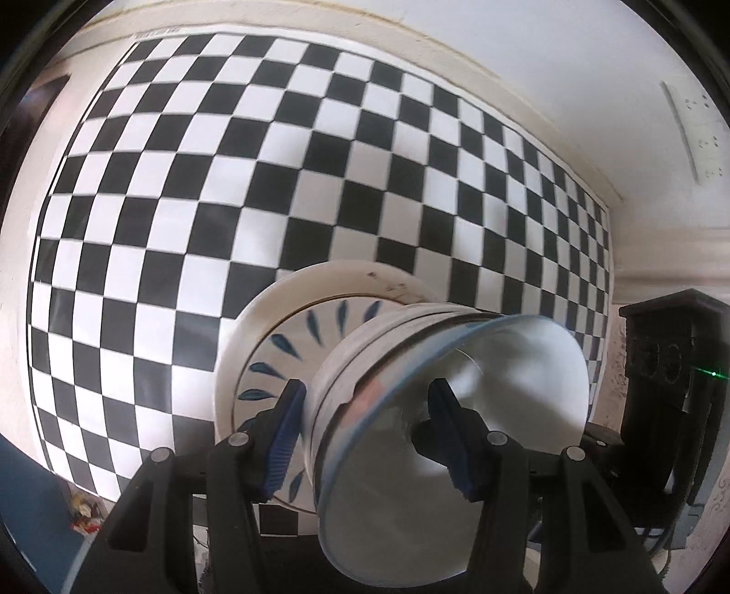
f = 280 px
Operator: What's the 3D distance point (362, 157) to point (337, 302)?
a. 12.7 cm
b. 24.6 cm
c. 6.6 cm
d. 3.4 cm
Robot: a
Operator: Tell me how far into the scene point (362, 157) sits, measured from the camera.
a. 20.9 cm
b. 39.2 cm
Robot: a
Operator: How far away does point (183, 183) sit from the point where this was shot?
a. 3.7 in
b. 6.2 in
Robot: b
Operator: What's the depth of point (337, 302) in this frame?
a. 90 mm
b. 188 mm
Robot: b
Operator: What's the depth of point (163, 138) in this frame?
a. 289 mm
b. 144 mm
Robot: b
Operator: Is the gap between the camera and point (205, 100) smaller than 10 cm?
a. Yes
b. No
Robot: b
